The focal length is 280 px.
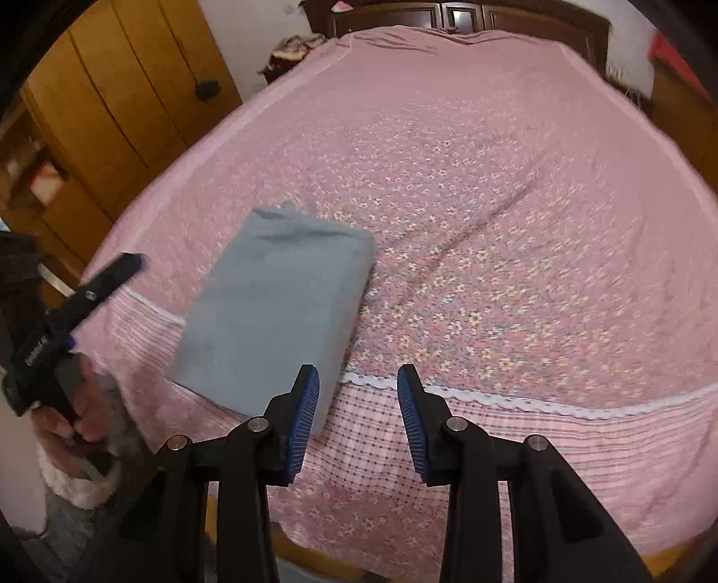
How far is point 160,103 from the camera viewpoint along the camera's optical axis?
1416mm

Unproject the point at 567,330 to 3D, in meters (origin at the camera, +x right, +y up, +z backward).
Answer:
(0.161, -0.022, -0.170)

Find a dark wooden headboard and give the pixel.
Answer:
(448, 14)

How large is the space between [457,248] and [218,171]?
0.500 metres

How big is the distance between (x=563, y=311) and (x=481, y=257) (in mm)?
85

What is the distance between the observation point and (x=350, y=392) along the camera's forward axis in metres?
0.193

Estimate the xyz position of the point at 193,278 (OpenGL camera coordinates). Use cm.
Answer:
(-21.2, 3.1, -31.1)

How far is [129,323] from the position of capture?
31.4 centimetres

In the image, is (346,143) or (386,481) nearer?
(386,481)

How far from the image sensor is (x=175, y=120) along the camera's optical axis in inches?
64.45

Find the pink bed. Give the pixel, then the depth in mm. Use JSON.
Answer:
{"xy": [515, 179], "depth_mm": 260}

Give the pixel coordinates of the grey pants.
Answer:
(278, 309)

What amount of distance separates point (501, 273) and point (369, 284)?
11.0cm

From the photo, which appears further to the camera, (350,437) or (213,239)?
(213,239)

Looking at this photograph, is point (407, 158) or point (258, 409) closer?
point (258, 409)

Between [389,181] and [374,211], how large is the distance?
5.5cm

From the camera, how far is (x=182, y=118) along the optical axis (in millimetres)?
1695

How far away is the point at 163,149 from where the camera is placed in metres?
1.661

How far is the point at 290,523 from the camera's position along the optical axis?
157mm

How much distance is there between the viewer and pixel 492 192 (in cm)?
25.4
